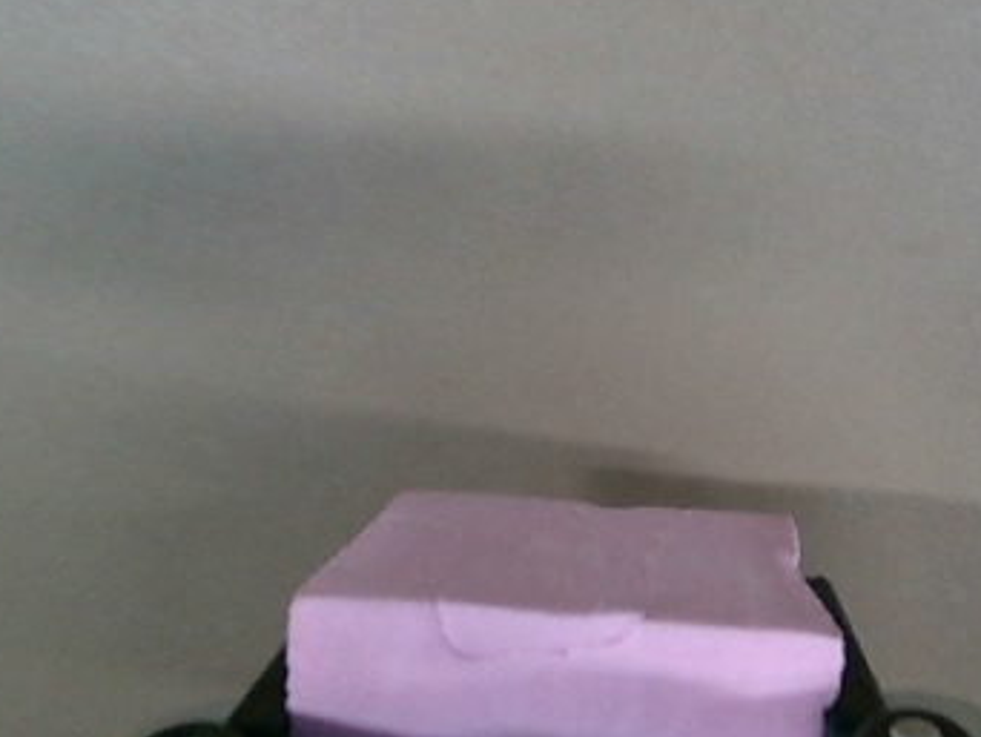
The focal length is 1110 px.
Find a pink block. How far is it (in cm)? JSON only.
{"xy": [560, 701], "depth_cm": 11.9}
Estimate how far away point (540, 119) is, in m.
0.21
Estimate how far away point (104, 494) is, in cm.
23.2
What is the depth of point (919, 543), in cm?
21.3
